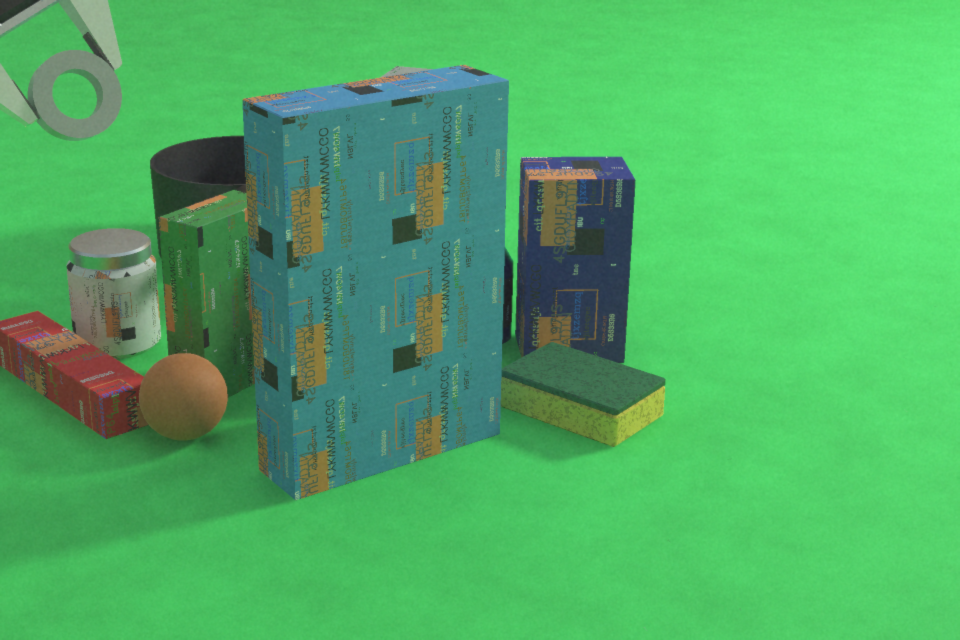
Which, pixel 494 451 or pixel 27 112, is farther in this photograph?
pixel 494 451

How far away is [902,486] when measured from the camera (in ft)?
3.651

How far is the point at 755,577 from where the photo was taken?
99.6cm

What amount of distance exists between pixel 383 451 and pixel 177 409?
0.517 ft

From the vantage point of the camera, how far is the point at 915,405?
1239 millimetres

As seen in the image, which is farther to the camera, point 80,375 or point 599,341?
point 599,341

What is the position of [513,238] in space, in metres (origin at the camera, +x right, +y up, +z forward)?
(0.035, 0.086, 1.590)

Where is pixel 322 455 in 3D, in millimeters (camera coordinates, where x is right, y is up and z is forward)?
(-113, -97, 1078)

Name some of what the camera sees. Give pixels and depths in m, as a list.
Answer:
- ball (183,396): 1.121 m

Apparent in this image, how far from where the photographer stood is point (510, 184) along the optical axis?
1760 mm

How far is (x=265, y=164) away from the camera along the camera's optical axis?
0.999 meters

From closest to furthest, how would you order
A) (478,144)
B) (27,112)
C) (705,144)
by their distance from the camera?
(27,112), (478,144), (705,144)

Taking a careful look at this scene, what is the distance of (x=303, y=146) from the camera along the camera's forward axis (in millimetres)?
982

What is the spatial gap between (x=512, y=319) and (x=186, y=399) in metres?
0.371

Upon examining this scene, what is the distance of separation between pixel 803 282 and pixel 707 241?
0.139 m

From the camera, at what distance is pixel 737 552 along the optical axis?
1.024m

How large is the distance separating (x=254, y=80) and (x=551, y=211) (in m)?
1.053

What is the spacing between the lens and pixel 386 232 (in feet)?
3.431
